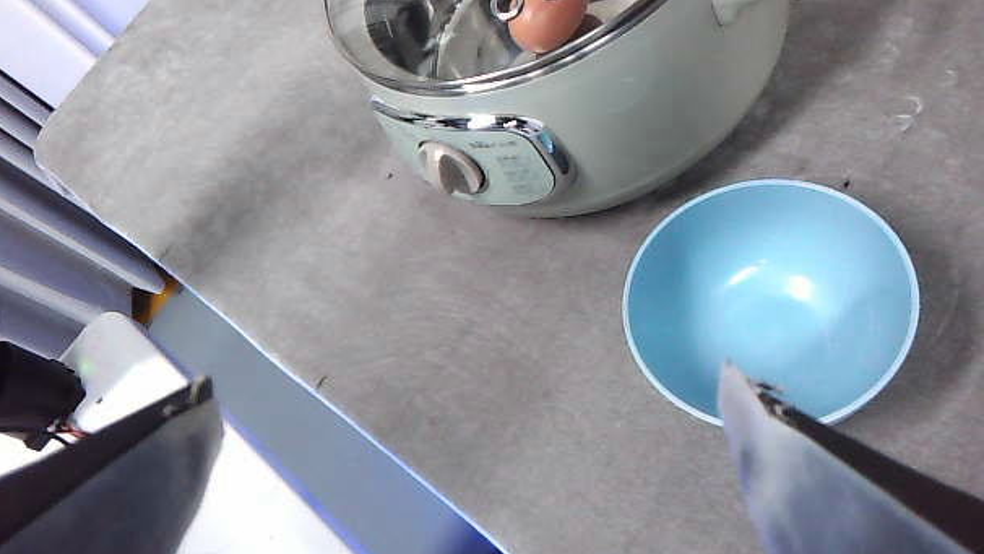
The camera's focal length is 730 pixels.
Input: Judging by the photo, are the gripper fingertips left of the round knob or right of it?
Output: right
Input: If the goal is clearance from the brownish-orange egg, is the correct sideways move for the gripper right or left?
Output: left
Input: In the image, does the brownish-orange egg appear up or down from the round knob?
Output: up
